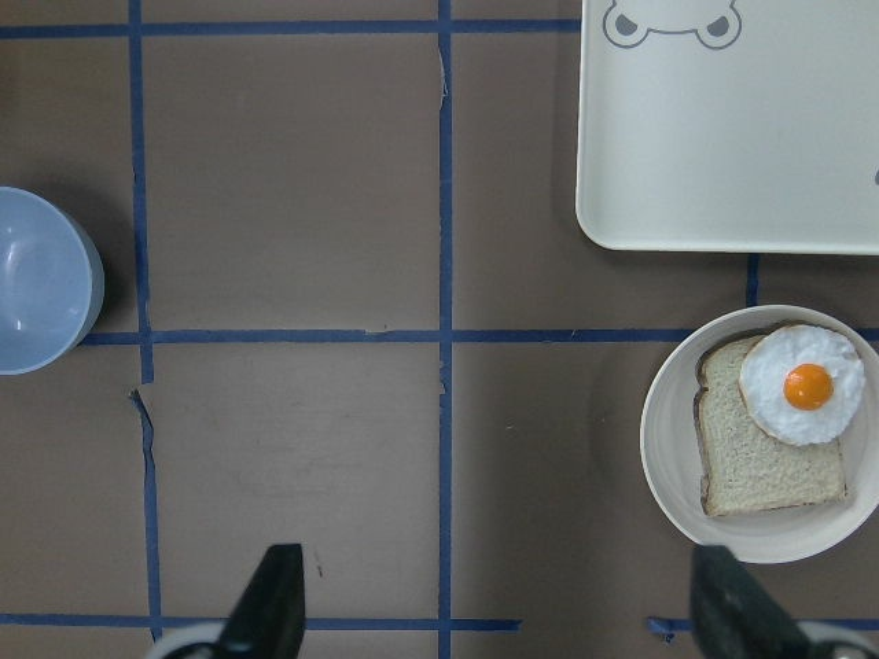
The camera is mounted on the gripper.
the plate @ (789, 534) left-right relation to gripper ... right
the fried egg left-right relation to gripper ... right
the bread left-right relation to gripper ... right
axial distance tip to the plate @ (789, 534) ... 0.324 metres
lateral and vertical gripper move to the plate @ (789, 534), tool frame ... 0.255 metres to the right, 0.138 metres down
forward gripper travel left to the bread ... 0.322 metres
